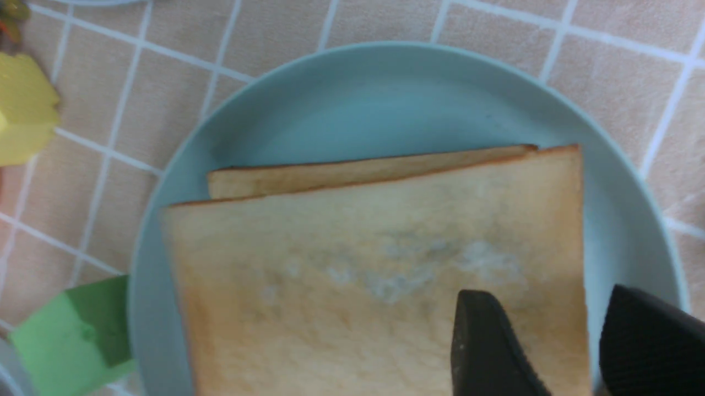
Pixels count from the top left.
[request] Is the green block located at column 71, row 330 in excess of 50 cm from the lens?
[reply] no
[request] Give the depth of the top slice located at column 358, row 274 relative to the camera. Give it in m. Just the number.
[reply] 0.145
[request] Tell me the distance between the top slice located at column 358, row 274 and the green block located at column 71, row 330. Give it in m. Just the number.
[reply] 0.122
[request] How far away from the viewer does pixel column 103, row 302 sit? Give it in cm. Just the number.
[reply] 20.0
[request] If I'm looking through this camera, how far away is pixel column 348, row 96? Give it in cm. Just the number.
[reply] 18.2
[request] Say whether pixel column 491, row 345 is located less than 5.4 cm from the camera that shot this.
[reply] no
